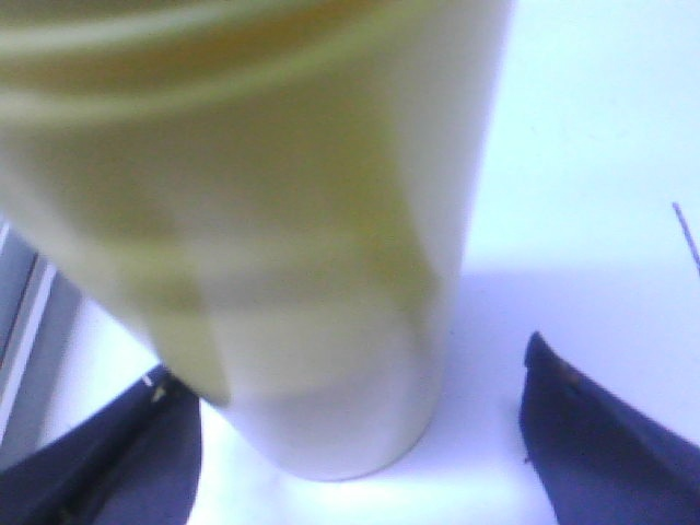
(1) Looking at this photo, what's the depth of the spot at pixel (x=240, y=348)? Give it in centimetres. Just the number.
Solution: 7.7
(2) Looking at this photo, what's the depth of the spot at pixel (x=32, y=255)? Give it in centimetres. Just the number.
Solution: 17.3
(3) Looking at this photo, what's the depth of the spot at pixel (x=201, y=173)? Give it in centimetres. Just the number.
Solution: 4.9
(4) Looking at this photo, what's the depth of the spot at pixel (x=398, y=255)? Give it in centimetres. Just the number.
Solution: 7.3
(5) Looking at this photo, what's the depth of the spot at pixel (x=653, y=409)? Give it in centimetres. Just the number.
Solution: 15.8
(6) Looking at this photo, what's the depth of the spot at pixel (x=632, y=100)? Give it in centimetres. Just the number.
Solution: 22.6
